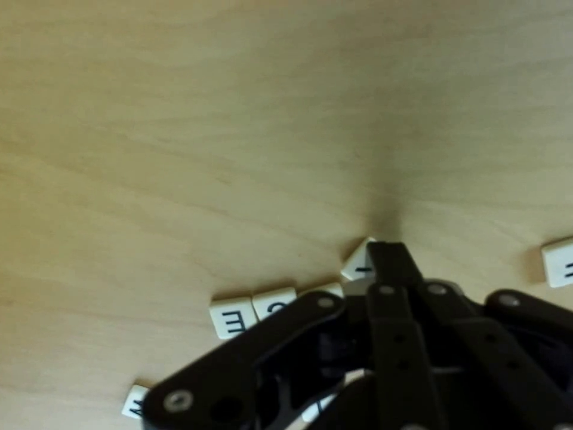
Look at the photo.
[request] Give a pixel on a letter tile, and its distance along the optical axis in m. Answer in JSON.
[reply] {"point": [359, 266], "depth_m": 0.176}
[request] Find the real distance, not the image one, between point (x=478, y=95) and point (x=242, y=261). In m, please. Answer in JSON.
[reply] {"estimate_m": 0.107}
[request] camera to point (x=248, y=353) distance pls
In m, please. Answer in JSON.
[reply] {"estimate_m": 0.100}
